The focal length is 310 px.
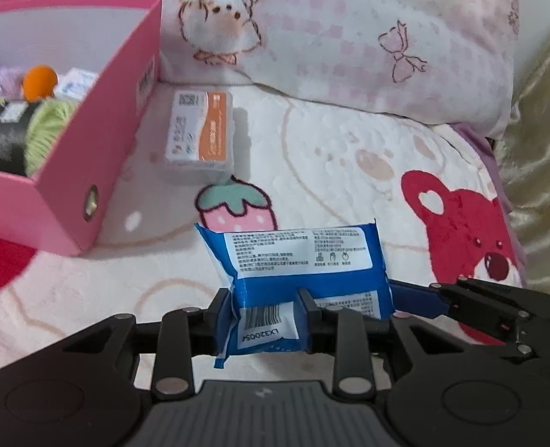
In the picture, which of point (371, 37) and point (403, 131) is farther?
point (403, 131)

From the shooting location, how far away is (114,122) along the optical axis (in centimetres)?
19.5

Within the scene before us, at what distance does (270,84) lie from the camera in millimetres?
314

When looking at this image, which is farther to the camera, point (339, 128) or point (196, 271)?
point (339, 128)

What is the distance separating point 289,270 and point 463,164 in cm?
34.9

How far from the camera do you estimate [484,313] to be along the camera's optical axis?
145mm

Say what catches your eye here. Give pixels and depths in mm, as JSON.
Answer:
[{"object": "pink open box", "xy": [107, 131], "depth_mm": 184}, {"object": "cartoon-print blanket", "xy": [341, 182], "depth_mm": 295}, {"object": "orange ball", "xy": [39, 81], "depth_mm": 217}, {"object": "orange-and-white pack", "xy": [199, 134], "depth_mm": 242}]

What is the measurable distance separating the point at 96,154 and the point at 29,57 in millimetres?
218

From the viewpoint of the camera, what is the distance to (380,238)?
10.87 inches

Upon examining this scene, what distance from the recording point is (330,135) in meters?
0.319

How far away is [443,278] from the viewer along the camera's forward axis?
0.894ft

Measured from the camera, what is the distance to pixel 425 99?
0.343 m

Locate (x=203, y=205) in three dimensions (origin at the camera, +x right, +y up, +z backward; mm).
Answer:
(-58, 15, -247)

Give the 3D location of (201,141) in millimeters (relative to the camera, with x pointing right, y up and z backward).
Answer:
(-59, 65, -239)

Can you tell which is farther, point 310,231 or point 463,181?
point 463,181

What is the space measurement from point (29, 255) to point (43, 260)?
16 mm

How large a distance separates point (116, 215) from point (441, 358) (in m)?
0.233

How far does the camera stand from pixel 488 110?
13.92 inches
